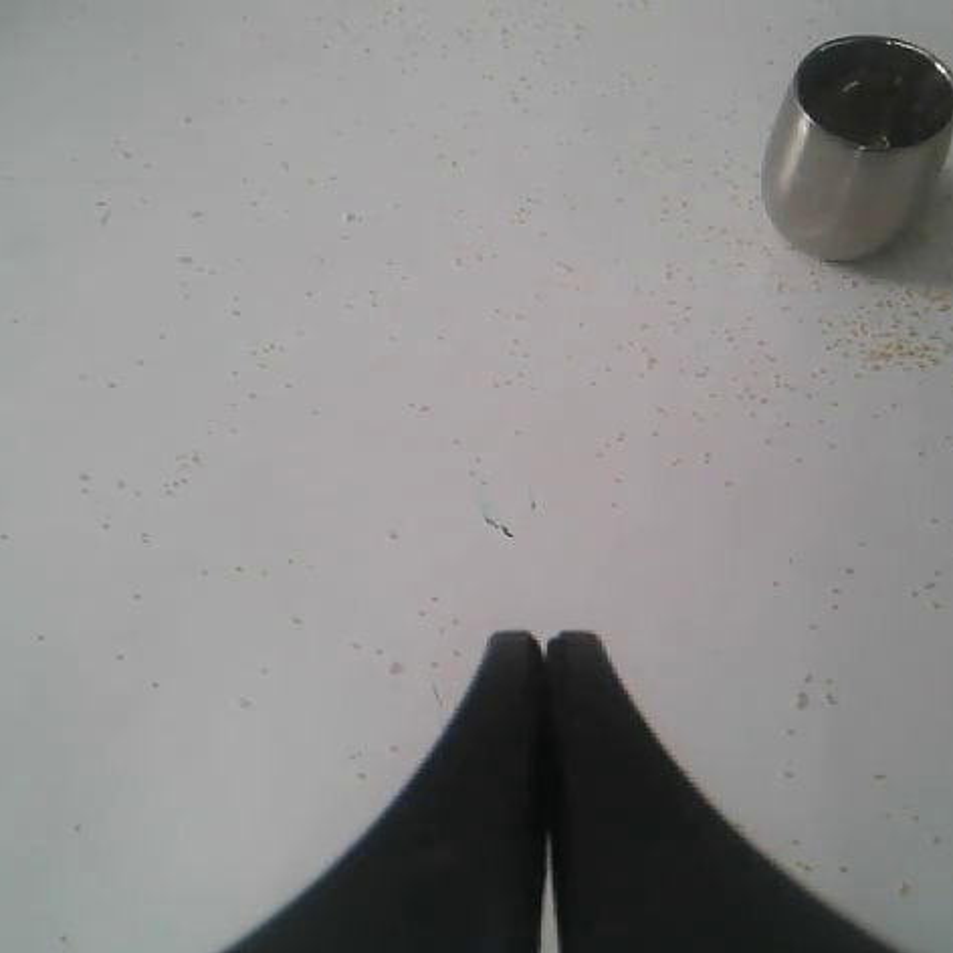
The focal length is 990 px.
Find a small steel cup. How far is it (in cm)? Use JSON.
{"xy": [865, 122], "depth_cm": 44.8}
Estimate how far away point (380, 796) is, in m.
0.351
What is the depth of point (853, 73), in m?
0.433
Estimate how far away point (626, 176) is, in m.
0.490
